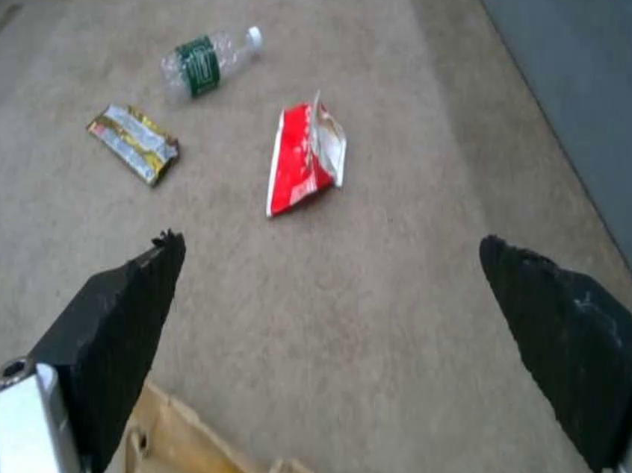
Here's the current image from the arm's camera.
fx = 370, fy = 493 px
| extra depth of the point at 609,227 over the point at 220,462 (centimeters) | 12.6 |
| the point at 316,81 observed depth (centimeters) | 61.0 |
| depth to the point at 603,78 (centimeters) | 38.8 |
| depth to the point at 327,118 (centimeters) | 50.6 |
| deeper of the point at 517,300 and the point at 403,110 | point at 403,110 |
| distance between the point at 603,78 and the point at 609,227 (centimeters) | 11.8 |
